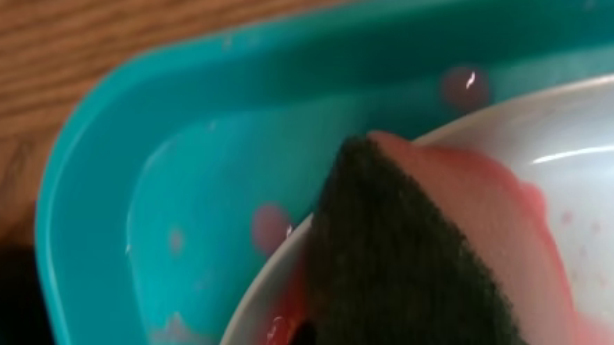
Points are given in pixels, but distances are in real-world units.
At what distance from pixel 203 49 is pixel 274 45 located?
0.052 feet

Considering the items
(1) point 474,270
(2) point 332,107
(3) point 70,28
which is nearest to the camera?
(1) point 474,270

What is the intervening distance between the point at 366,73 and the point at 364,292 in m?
0.05

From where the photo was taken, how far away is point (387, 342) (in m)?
0.07

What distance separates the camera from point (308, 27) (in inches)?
3.50

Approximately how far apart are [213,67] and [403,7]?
4.2 centimetres

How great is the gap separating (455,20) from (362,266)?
5.0 cm

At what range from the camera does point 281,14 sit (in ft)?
0.35

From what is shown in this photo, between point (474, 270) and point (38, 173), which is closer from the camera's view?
point (474, 270)

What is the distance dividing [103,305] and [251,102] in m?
0.07

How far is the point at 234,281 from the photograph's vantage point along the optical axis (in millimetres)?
116

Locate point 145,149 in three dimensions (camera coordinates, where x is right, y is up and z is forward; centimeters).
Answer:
(-4.0, 0.6, 11.6)

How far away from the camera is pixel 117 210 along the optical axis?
12.0 centimetres

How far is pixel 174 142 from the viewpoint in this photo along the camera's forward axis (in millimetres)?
115

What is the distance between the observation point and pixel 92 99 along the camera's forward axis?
0.10 metres

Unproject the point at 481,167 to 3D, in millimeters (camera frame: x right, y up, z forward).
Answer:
(34, 1, 85)

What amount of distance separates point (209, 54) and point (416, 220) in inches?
2.27

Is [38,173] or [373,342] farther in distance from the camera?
[38,173]

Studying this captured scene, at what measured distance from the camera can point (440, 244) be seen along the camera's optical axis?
0.07 m

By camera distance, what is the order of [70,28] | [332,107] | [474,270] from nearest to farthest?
1. [474,270]
2. [332,107]
3. [70,28]

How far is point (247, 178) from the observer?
0.365ft

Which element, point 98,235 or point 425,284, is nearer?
point 425,284

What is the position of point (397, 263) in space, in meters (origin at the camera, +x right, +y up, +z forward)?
(0.014, -0.014, 0.067)
